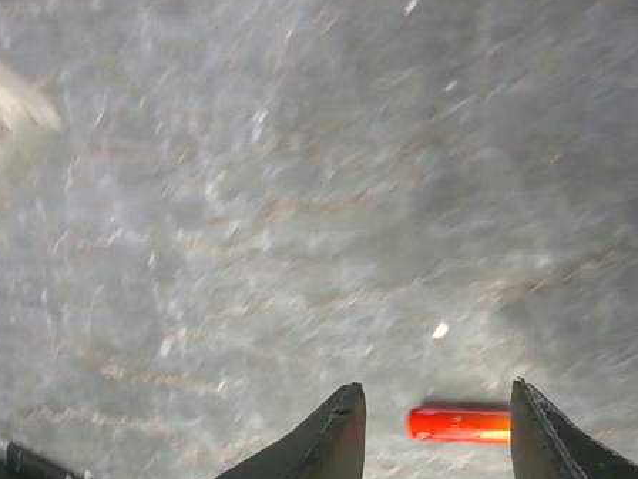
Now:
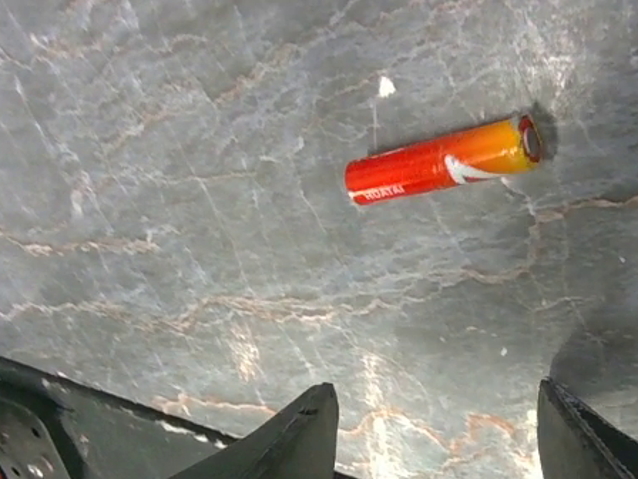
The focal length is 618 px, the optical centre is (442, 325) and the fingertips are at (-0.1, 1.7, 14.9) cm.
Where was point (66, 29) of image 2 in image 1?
[208, 235]
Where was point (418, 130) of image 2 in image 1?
[456, 365]
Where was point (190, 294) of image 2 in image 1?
[241, 434]
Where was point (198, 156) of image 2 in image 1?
[285, 339]
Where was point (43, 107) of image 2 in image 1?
[166, 277]
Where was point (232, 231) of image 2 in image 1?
[295, 396]
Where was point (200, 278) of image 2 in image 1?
[254, 424]
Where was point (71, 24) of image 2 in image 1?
[214, 234]
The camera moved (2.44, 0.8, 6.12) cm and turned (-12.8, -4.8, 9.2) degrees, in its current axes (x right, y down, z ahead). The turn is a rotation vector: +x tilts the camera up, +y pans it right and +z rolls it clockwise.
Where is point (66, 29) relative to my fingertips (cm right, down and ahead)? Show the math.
Match in image 1: (208, 235)
Lens distortion: small
Without the rotation = (208, 235) rotated by (12.8, 4.8, -9.2) degrees = (232, 129)
Shift in x = 232 - 66 = 166 px
Pixels from centre = 232 - 442 = -210 px
Depth = (focal length · move right - pixels from centre · move ahead) / shift = (618 · 2.44 - (-210) · 6.12) / 166 = (1507.92 - (-1285.2)) / 166 = 2793.12 / 166 = 16.8 cm
Right of the camera ≈ -10.3 cm
Down from the camera ≈ -8.2 cm
Offset = (right, down, depth) - fingertips = (-10.3, -8.2, 16.8) - (-0.1, 1.7, 14.9) = (-10.2, -9.9, 1.9) cm
Is that point where the fingertips would close? no
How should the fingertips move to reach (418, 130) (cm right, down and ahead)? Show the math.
Match in image 1: (456, 365)
Lens distortion: small
Without the rotation = (456, 365) rotated by (12.8, 4.8, -9.2) degrees = (504, 219)
Shift in y = 219 - 130 = 89 px
Pixels from centre = 219 - 325 = -106 px
Depth = (focal length · move down - pixels from centre · move ahead) / shift = (618 · 0.8 - (-106) · 6.12) / 89 = (494.4 - (-648.72)) / 89 = 1143.12 / 89 = 12.8 cm
Right of the camera = (x - centre x) · depth / focal length = (418 - 442) · 12.8 / 618 = -0.5 cm
Down from the camera = (y - centre y) · depth / focal length = (130 - 325) · 12.8 / 618 = -4.0 cm
Offset = (right, down, depth) - fingertips = (-0.5, -4.0, 12.8) - (-0.1, 1.7, 14.9) = (-0.4, -5.7, -2.1) cm
Is that point where the fingertips would close? no
